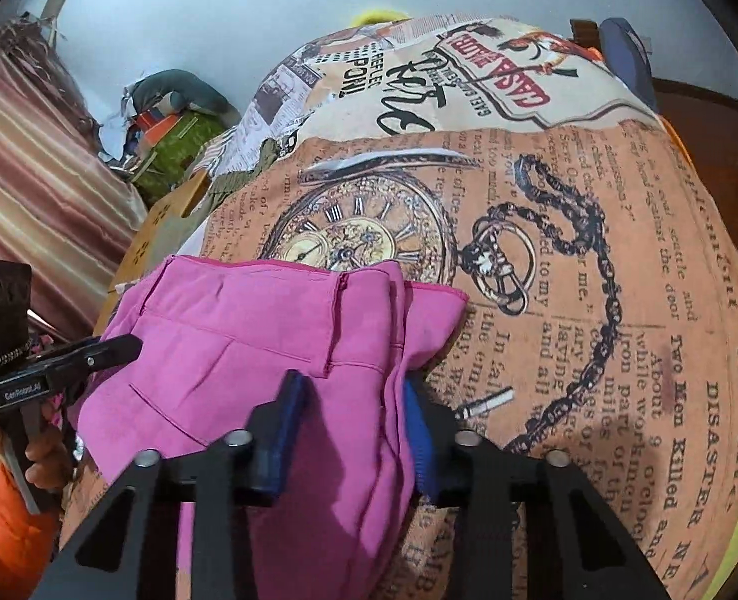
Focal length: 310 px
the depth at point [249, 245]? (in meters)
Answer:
0.228 meters.
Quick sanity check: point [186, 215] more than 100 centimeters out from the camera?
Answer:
No.
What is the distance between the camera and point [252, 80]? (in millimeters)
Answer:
1229 millimeters.
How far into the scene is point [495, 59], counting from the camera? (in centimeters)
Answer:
25.9 centimeters.
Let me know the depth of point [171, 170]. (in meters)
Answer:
1.249 meters.
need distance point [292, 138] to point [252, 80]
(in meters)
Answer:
1.442 meters.
